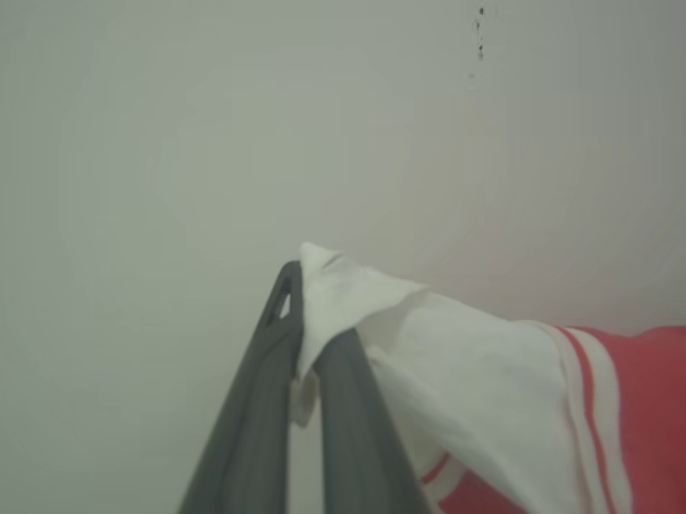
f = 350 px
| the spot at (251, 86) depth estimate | 31.2 cm |
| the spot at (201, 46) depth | 29.8 cm |
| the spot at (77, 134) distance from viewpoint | 29.0 cm |
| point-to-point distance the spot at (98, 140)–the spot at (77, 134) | 2.0 cm |
